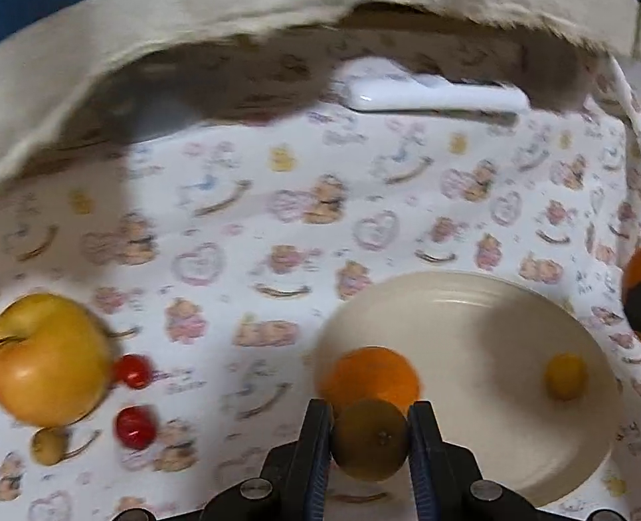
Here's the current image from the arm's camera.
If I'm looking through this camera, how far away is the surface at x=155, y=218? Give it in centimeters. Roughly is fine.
Around 25 centimeters.
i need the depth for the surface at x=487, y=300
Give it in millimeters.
It's about 293 millimeters away.
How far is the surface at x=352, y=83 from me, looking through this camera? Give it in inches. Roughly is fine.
The depth is 10 inches.
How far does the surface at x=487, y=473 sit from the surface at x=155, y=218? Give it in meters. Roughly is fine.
Around 0.25 meters, point to point.
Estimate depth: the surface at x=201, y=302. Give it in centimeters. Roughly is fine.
Close to 29 centimeters.
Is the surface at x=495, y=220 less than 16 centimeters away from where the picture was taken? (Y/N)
N
